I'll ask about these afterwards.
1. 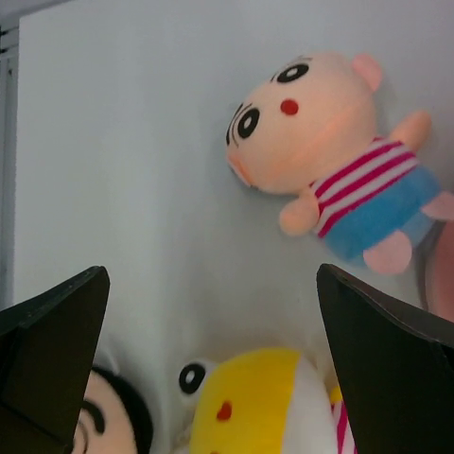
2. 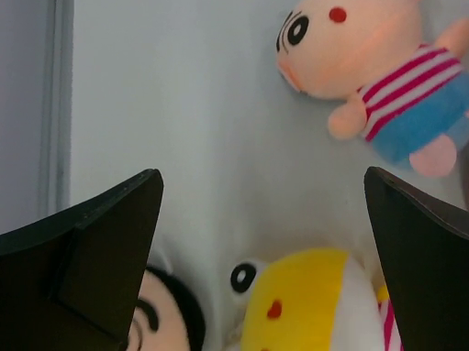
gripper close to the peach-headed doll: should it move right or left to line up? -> right
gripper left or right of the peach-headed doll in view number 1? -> left
